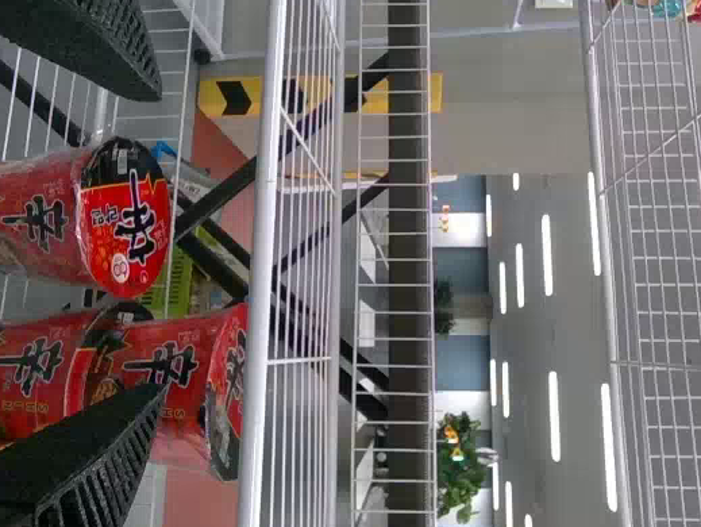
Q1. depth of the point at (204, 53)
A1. 1.73 metres

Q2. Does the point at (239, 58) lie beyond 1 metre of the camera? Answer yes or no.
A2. yes

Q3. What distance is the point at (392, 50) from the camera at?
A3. 0.57 metres

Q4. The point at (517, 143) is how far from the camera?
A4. 1.93 metres

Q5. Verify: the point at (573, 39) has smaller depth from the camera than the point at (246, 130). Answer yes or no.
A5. yes

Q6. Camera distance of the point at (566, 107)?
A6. 1.66 metres

